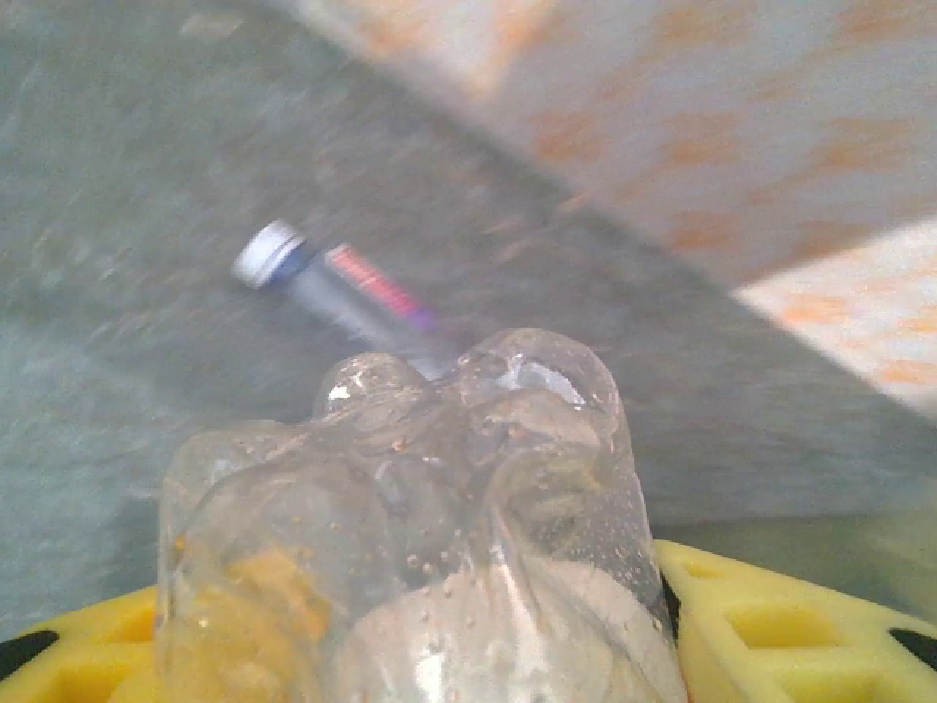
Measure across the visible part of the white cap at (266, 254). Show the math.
Actual size ≈ 1.9 cm
Edges: (250, 241), (279, 265)
Apparent size = √((279 - 250)² + (265 - 241)²) = 38 px
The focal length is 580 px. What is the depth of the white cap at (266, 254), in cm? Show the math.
Depth = focal length × actual size / apparent size = 580 × 1.9 / 38 = 29.0 cm
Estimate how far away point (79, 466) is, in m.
0.269
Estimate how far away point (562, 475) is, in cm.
7.5
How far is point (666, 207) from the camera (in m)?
0.452
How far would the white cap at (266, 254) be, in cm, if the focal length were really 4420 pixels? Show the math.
Depth = focal length × actual size / apparent size = 4420 × 1.9 / 38 = 221.0 cm
